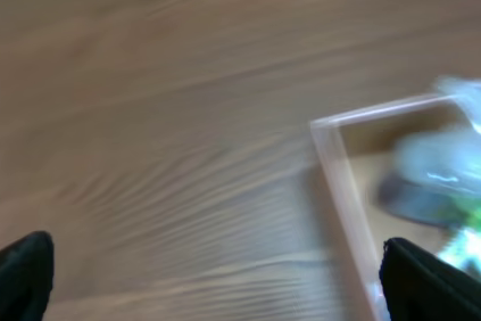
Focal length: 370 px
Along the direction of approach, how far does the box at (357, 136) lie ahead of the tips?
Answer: 20.6cm
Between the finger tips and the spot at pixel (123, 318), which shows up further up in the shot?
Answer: The finger tips
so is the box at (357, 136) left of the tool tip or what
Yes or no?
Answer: No
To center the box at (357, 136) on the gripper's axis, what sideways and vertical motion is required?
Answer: 11.7cm right; 7.9cm down
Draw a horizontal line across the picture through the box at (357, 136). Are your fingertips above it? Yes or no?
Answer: No
